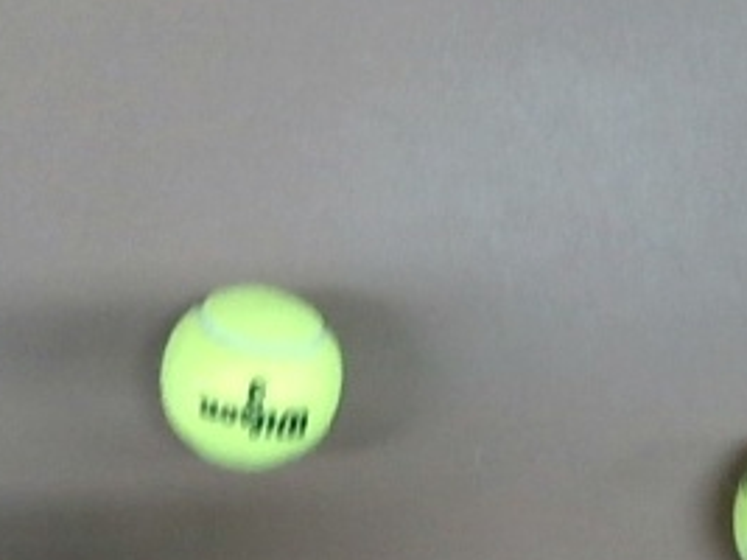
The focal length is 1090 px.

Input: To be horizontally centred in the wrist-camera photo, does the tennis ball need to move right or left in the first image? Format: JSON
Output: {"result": "right"}
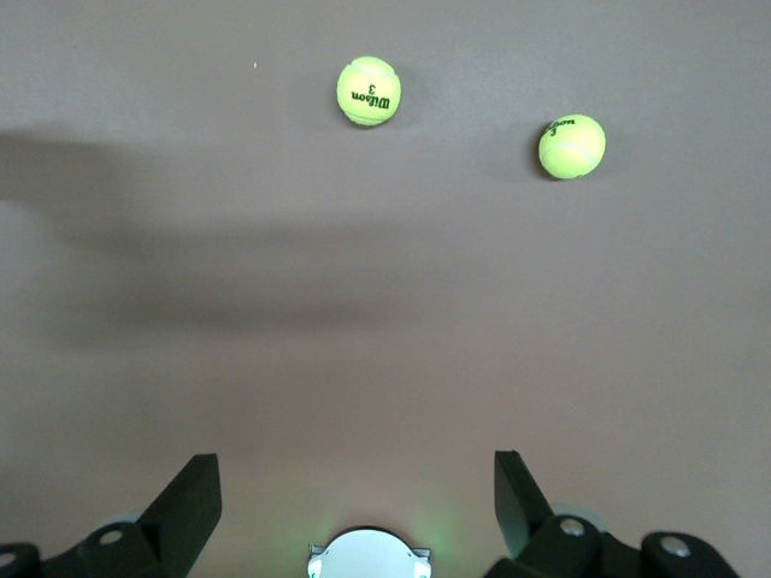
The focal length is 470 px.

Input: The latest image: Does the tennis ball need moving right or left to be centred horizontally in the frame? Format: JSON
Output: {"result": "left"}
